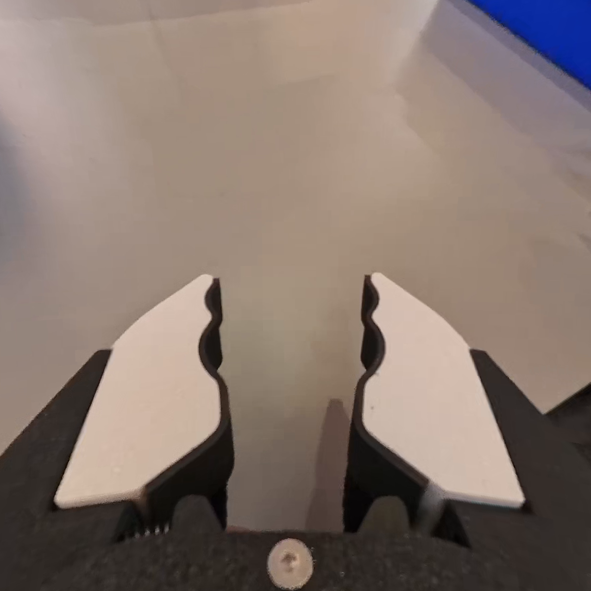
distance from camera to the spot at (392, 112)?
Approx. 30.6 centimeters.
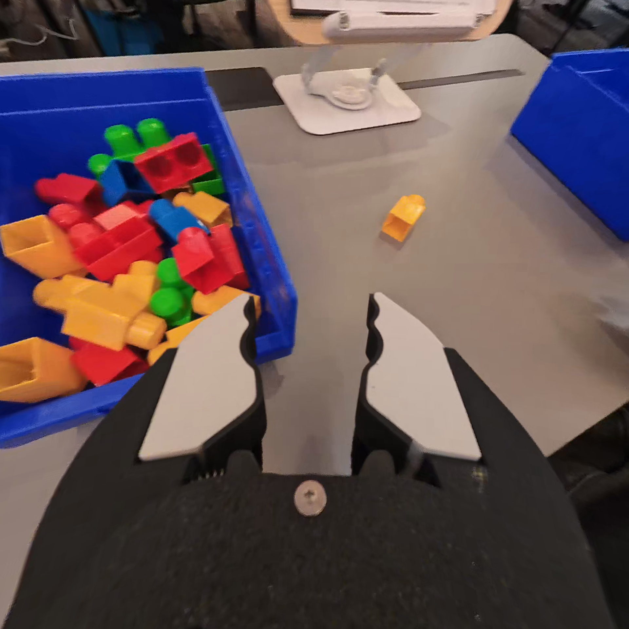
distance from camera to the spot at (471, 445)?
Approx. 6.1 centimeters.
